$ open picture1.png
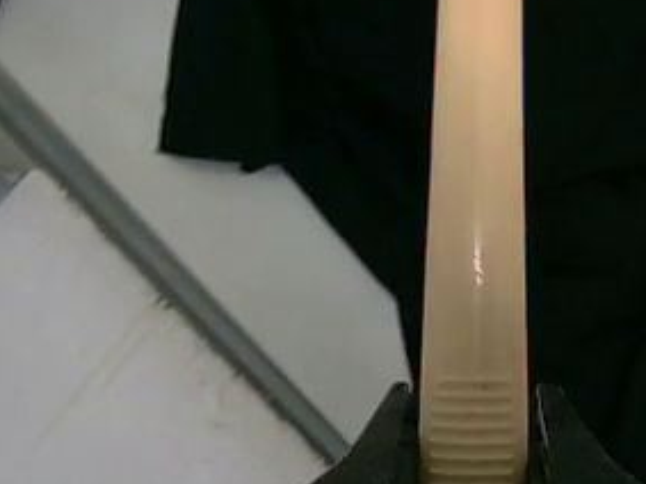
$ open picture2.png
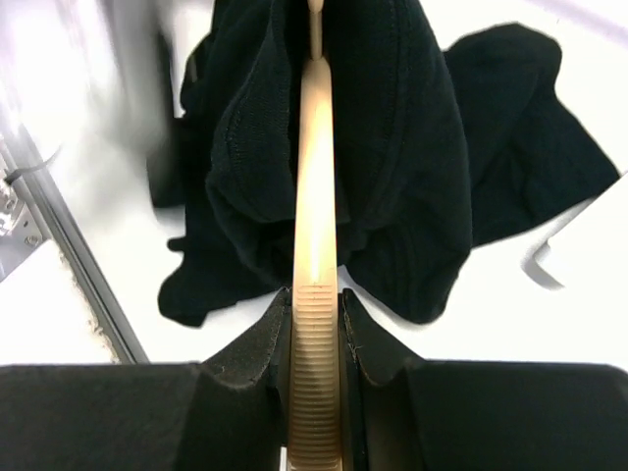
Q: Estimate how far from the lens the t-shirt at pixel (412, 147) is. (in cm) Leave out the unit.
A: 15.8
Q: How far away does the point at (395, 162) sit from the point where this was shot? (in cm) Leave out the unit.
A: 15.4
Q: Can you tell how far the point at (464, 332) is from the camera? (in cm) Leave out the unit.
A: 25.4
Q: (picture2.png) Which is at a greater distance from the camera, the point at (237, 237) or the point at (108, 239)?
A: point at (108, 239)
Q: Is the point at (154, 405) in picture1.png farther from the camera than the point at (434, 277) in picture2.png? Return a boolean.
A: True
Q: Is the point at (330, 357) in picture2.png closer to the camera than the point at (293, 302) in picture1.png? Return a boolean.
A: True
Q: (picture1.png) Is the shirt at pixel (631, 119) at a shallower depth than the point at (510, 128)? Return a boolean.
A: False
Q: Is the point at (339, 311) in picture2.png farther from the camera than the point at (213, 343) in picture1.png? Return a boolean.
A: False
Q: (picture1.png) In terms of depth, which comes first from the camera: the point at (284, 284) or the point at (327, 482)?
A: point at (327, 482)
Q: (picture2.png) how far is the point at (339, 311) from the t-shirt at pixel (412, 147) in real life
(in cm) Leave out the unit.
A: 7.9
